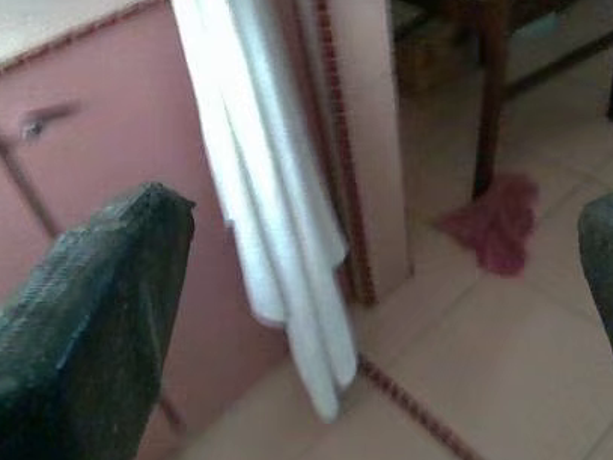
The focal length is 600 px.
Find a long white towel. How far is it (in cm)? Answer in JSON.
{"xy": [273, 193], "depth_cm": 61.2}
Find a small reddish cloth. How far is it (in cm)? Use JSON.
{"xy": [493, 226], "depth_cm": 111.7}
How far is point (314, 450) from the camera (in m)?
0.89
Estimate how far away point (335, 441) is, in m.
0.89
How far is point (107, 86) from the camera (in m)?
0.57
